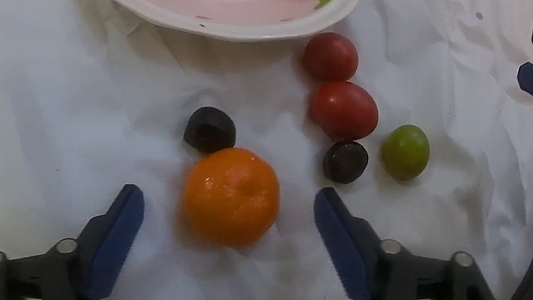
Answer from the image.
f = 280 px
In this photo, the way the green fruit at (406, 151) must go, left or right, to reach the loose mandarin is left.
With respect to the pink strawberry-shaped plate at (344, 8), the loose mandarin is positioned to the left in the frame.
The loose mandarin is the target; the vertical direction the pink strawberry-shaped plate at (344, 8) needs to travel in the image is down.
